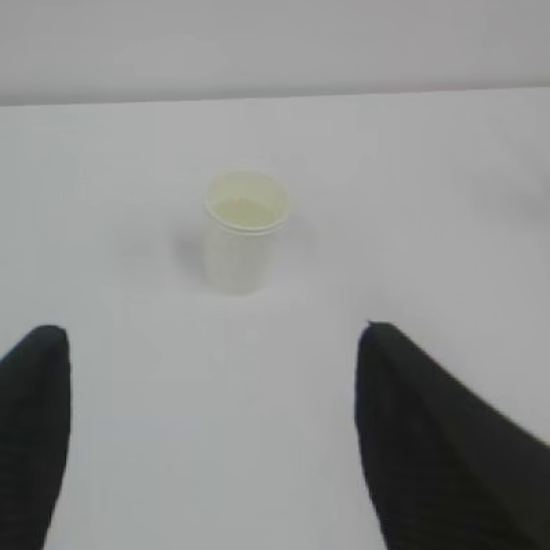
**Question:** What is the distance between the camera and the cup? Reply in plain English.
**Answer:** The photo places the cup at a depth of 21.6 inches.

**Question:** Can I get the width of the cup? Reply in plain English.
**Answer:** The cup is roughly 2.2 inches across.

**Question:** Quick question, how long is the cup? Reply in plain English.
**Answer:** The estimate for the length of the cup is 3.8 inches.

